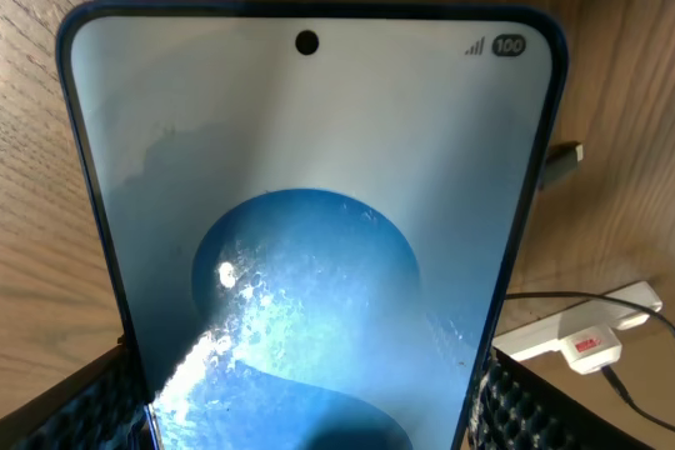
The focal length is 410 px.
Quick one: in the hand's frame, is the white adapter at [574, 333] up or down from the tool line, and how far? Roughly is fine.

down: 203 mm

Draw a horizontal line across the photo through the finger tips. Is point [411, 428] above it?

no

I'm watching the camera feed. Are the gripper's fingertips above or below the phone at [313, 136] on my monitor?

below

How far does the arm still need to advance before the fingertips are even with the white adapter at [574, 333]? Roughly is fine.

246 mm

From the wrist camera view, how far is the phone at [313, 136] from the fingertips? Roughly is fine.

56 mm

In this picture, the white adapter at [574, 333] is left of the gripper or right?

right

